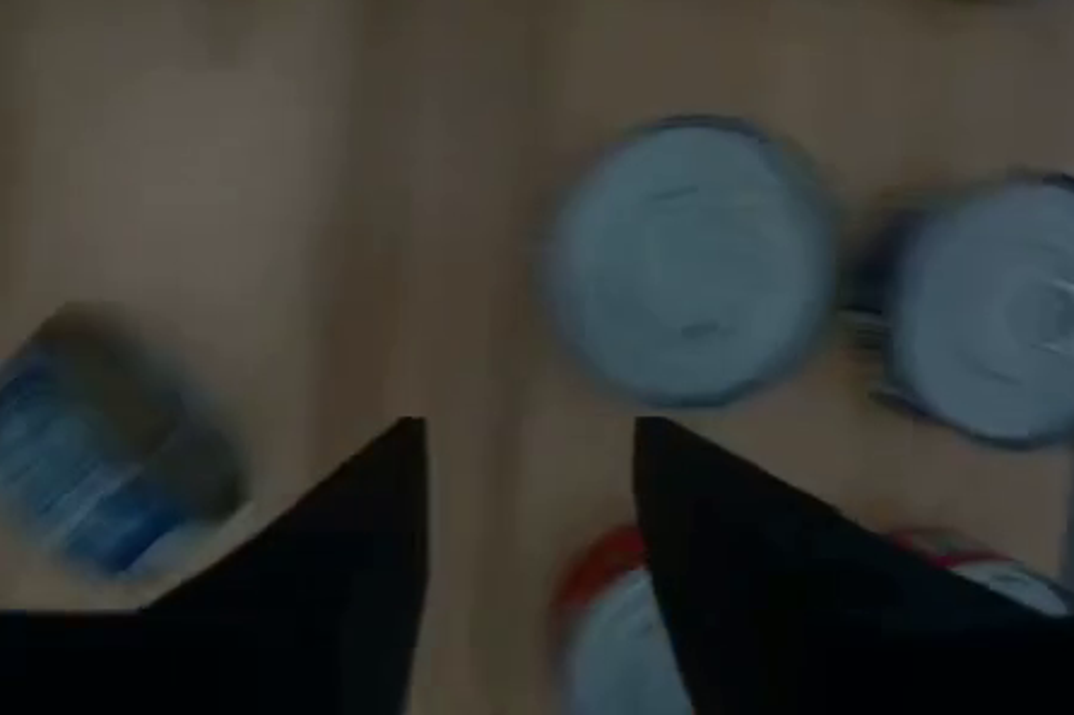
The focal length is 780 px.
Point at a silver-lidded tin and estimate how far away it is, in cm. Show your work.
Location: (99, 444)
Endpoints: (9, 359), (191, 541)
Span in the image = √((191 - 9)² + (541 - 359)²) = 257 px
Physical span ≈ 7.5 cm
Depth = focal length × physical span / span in the image = 780 × 7.5 / 257 = 22.8 cm
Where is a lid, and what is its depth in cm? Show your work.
Location: (694, 266)
Endpoints: (691, 119), (691, 405)
Span in the image = 405 - 119 = 286 px
Physical span ≈ 8.4 cm
Depth = focal length × physical span / span in the image = 780 × 8.4 / 286 = 22.9 cm
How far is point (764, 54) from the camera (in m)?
0.258
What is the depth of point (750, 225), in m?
0.230
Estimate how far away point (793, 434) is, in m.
0.270
